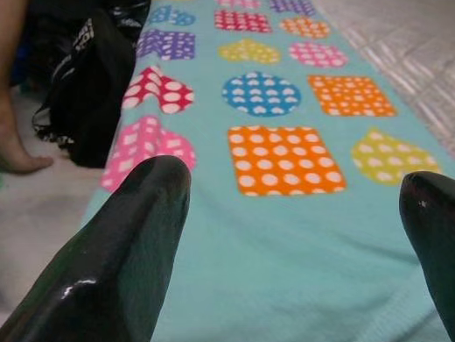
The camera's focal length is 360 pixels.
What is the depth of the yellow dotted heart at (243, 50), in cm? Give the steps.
True size: about 12.4 cm
Edge pixels: (219, 48), (278, 53)
Size in the image = sqrt((278 - 219)^2 + (53 - 48)^2) = 59 px
Distance = focal length * true size / size in the image = 360 * 12.4 / 59 = 75.7 cm
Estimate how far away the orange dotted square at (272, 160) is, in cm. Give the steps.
True size: about 13.6 cm
Edge pixels: (233, 161), (332, 159)
Size in the image = sqrt((332 - 233)^2 + (161 - 159)^2) = 99 px
Distance = focal length * true size / size in the image = 360 * 13.6 / 99 = 49.5 cm
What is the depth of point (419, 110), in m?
0.654
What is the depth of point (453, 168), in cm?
51.4
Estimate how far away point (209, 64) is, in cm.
66.3
